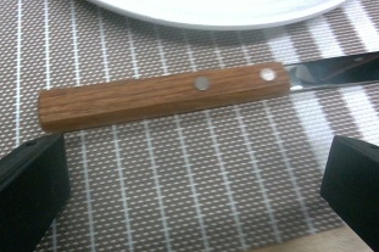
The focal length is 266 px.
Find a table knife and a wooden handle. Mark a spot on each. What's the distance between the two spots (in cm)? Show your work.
Table knife: pixel (229, 86), depth ≈ 10.4 cm
Wooden handle: pixel (156, 95), depth ≈ 10.1 cm
Offset across the image ≈ 2.9 cm
Depth offset = 10.4 - 10.1 = 0.3 cm
Straight-line distance = √(offset across the image² + depth offset²) = √(2.9² + 0.3²) = 2.9 cm
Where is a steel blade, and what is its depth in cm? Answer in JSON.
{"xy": [362, 66], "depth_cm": 11.8}
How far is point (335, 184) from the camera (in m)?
0.081
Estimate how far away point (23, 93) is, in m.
0.112
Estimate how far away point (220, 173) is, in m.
0.101
